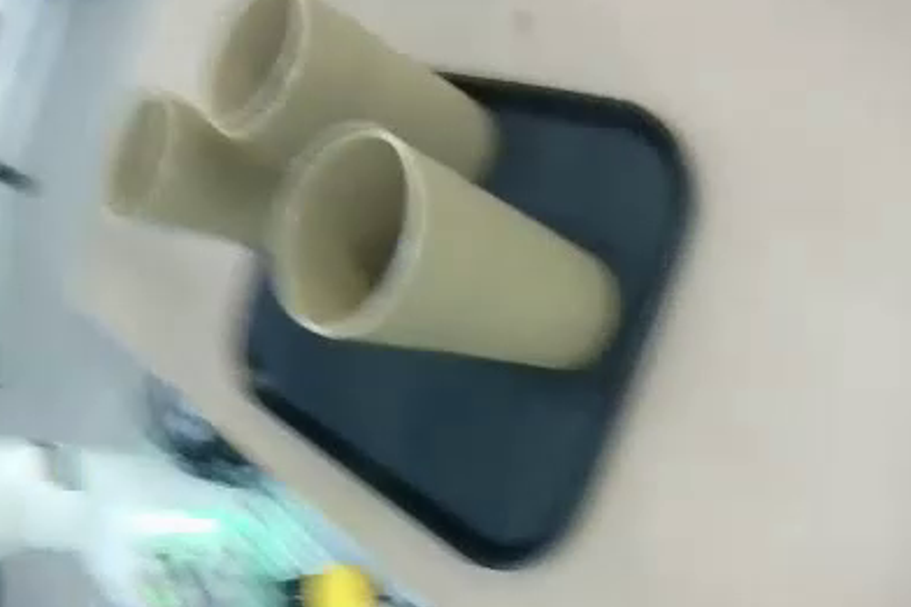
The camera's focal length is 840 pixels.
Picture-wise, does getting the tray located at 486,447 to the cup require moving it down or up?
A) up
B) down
A)
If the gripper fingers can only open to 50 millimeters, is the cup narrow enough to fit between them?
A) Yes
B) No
B)
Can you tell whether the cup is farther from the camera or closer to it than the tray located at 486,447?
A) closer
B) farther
A)
